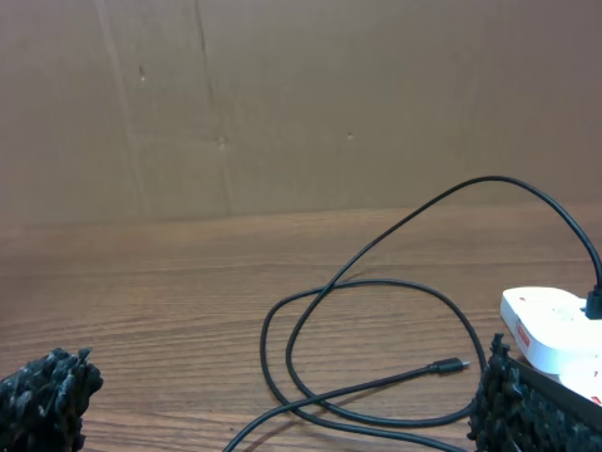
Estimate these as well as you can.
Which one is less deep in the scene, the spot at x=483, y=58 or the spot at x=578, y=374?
It's the spot at x=578, y=374.

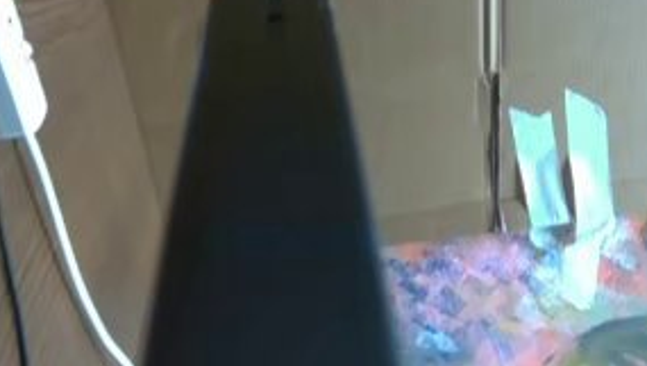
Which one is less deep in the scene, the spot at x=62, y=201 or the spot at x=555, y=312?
It's the spot at x=62, y=201.

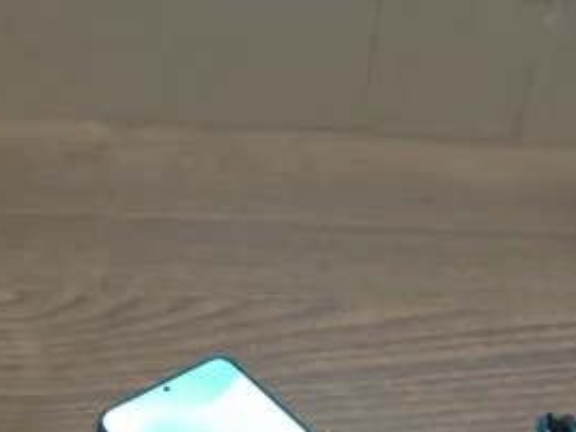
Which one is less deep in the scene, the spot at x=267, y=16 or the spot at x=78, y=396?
It's the spot at x=78, y=396.

